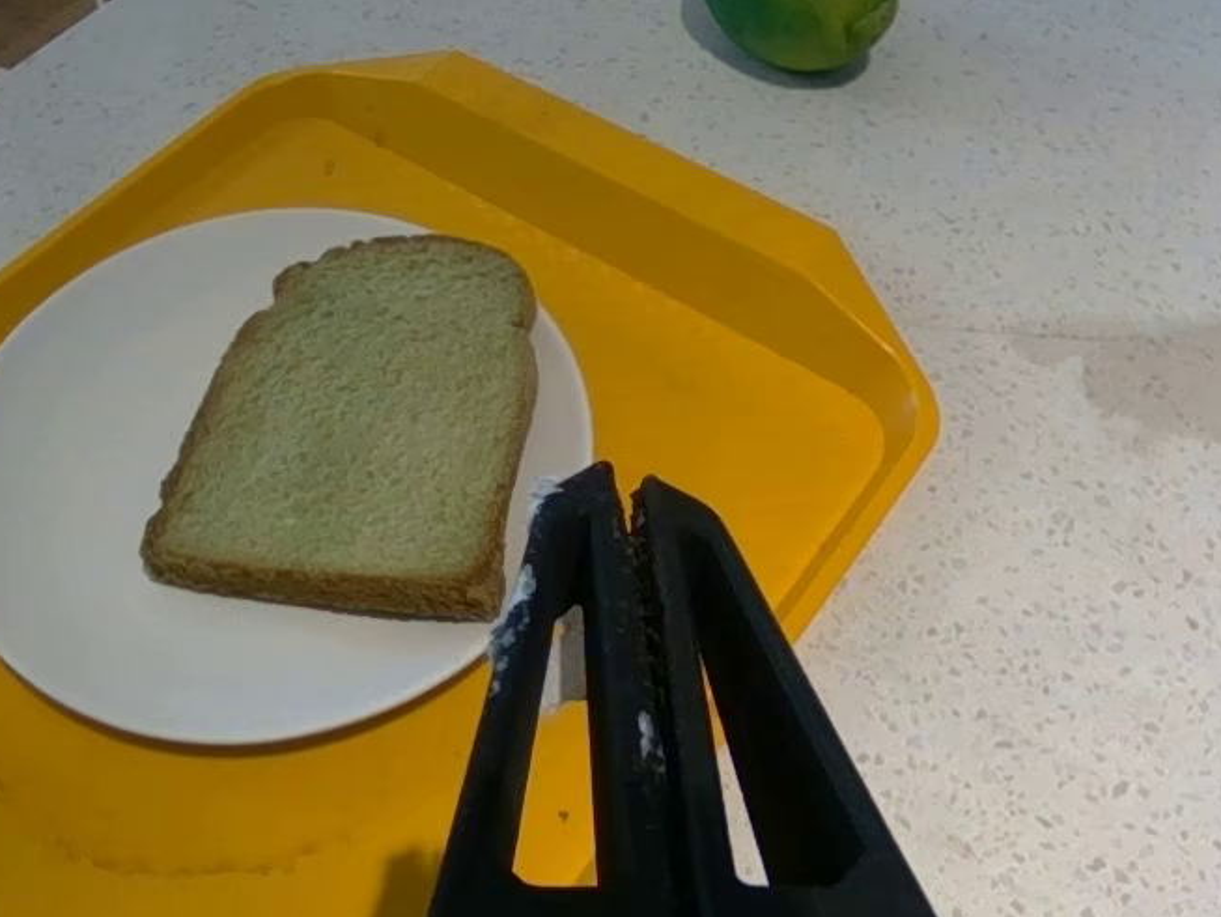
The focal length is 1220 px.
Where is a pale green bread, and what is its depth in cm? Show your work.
Pixel: (333, 510)
Endpoints: (205, 394), (522, 447)
Apparent size = √((522 − 205)² + (447 − 394)²) = 321 px
Real size ≈ 10.0 cm
Depth = focal length × real size / apparent size = 1220 × 10.0 / 321 = 38.0 cm
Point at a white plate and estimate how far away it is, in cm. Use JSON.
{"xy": [183, 665], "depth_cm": 34.7}
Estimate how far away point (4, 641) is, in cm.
34.3
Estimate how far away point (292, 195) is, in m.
0.46
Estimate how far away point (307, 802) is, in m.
0.34
